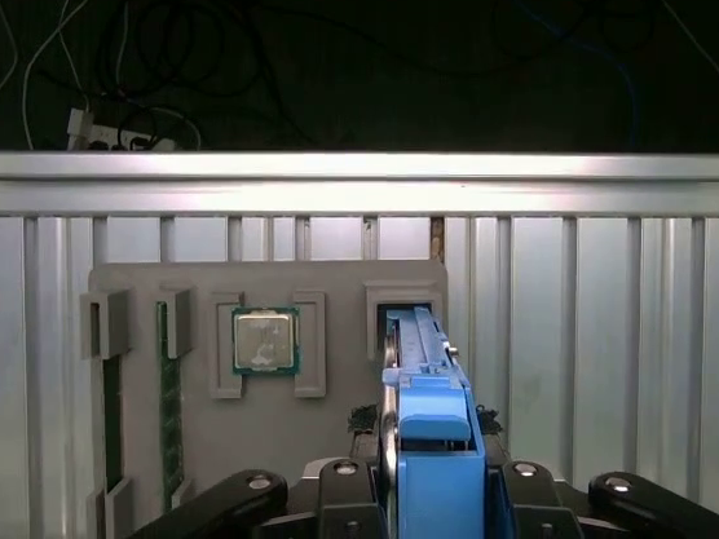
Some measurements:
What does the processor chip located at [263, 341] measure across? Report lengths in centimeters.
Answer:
About 3.6cm across.
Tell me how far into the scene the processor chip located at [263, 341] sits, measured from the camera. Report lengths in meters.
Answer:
Somewhere near 0.281m.
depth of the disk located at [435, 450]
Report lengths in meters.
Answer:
I'd say 0.124m.
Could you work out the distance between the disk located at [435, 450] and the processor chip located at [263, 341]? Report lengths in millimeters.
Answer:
Looks like 176mm.
